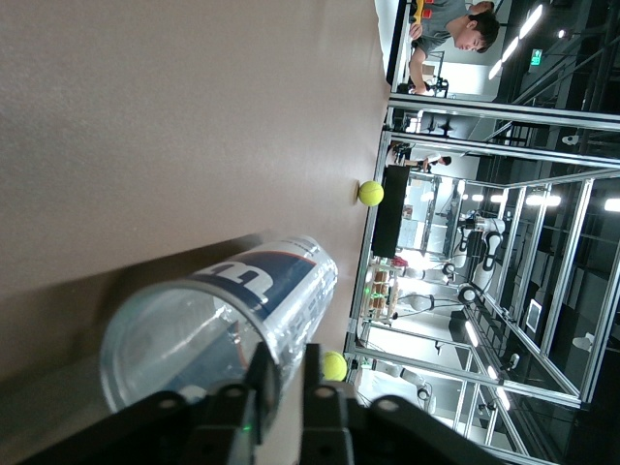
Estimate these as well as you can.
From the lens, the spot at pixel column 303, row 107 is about 38.3 centimetres away.
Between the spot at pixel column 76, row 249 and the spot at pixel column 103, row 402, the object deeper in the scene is the spot at pixel column 103, row 402.
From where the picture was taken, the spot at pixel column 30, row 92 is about 11.1 centimetres away.
